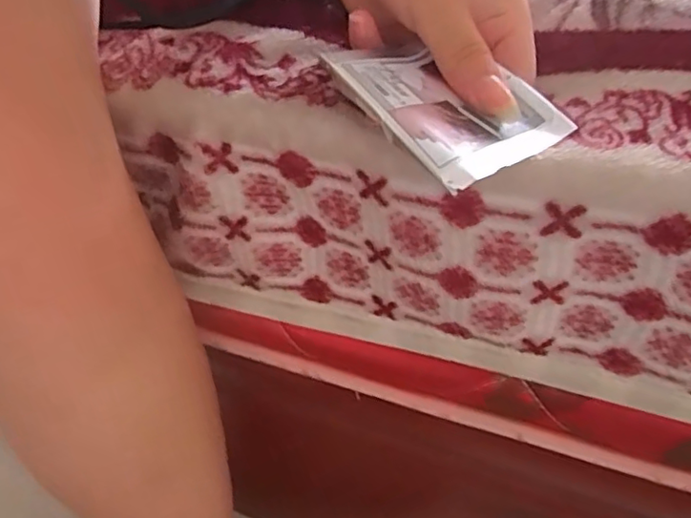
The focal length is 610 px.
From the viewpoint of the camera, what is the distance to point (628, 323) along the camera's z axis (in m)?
0.261

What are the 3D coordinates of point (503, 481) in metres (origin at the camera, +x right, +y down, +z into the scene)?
(0.100, 0.141, 0.389)

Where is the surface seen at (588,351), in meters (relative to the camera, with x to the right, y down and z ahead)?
(0.111, 0.042, 0.279)

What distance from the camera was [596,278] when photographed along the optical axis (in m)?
0.249

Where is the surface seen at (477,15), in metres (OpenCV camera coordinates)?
(0.054, -0.099, 0.247)

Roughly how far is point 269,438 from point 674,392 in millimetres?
280

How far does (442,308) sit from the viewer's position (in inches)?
11.20

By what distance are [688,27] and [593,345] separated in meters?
0.141

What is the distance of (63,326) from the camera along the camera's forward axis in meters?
0.225

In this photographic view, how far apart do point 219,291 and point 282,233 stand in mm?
64

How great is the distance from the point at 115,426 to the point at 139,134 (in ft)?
0.446

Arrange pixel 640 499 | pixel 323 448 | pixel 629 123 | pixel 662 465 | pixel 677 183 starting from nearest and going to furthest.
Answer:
pixel 677 183, pixel 629 123, pixel 662 465, pixel 640 499, pixel 323 448

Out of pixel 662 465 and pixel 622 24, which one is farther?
pixel 662 465

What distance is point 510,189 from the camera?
0.760 feet

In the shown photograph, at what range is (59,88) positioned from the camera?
0.227 meters

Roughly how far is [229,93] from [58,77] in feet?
0.226

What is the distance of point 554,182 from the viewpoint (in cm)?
22.7

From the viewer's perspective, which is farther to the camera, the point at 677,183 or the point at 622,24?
the point at 622,24

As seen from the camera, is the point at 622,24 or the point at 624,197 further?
the point at 622,24

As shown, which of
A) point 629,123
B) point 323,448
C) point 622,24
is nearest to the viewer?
point 629,123

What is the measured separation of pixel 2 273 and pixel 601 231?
0.701 ft

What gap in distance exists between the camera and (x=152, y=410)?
289 millimetres

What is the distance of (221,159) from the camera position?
0.278 metres
